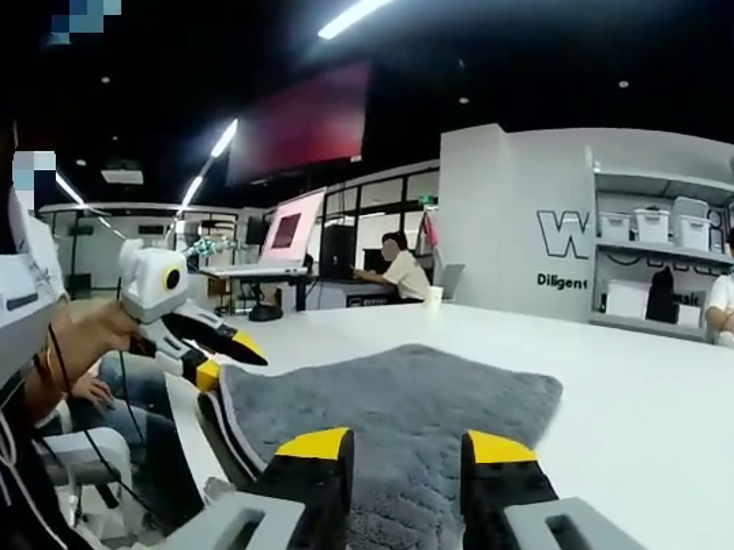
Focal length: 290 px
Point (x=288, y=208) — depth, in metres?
0.978 metres.
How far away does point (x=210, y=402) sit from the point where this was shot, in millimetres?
213 millimetres.
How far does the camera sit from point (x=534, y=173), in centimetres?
246.8 centimetres.
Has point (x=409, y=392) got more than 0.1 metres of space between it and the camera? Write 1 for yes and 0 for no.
1
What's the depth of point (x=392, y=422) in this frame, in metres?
0.210 metres.
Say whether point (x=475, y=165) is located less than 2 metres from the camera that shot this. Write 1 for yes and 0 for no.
0
